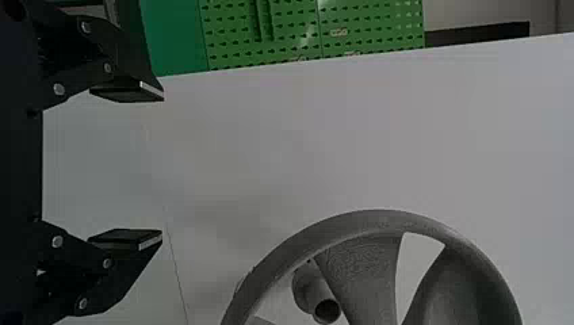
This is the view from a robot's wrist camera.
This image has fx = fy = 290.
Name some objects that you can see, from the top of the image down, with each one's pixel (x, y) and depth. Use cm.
green pegboard: [349, 27], 119.6 cm
green pegboard: [237, 33], 113.6 cm
gray metal wheel: [355, 252], 24.6 cm

